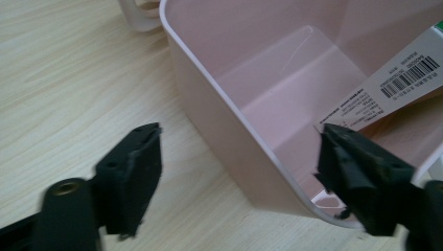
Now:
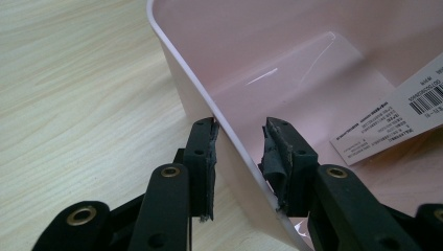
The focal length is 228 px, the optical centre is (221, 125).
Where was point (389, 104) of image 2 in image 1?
[364, 90]
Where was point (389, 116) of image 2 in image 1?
[364, 100]
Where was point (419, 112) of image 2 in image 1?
[388, 96]
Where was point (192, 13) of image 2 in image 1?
[195, 12]
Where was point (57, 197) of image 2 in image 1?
hidden
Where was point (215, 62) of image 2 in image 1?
[210, 56]
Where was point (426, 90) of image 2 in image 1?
[393, 78]
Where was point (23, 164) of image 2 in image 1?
[23, 163]
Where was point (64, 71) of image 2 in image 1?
[54, 68]
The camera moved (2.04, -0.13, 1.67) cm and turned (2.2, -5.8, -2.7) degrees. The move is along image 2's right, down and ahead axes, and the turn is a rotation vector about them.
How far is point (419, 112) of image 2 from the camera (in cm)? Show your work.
In image 1: (388, 96)
Lens distortion: small
Corrected for the turn = (388, 96) rotated by (-2.2, 5.8, 2.7) degrees = (427, 112)
Shift in x = 427 - 419 = 8 px, too small to triangulate
Depth ≈ 13.6 cm
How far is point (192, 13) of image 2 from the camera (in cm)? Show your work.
In image 1: (195, 12)
Lens distortion: small
Corrected for the turn = (195, 12) rotated by (-2.2, 5.8, 2.7) degrees = (223, 23)
Shift in x = 223 - 192 = 31 px
Pixels from centre = 223 - 221 = 2 px
Depth = (focal length * move right - pixels from centre * move ahead) / shift = (228 * 2.04 - 2 * 1.67) / 31 = (465.12 - 3.34) / 31 = 461.78 / 31 = 14.9 cm
